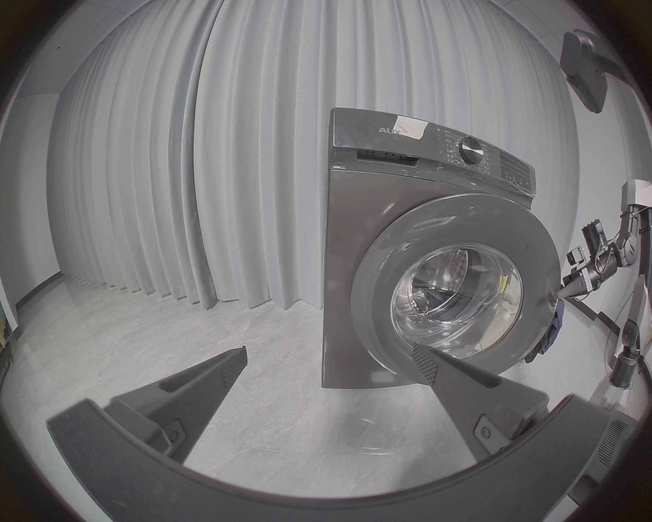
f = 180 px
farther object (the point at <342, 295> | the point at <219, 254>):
point at <219, 254>
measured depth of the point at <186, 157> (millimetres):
661
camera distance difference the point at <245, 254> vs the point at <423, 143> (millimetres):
624
